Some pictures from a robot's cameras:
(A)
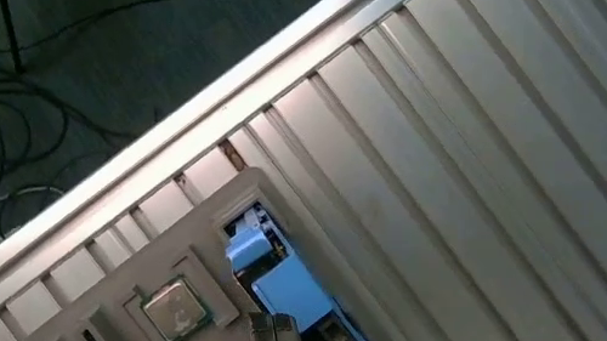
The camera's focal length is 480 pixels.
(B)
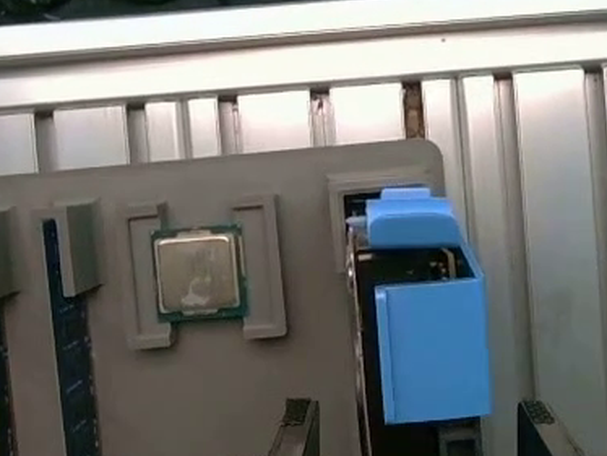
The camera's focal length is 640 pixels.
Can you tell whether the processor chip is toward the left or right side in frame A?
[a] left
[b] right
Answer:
a
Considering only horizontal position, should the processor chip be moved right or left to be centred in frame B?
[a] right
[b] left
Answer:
a
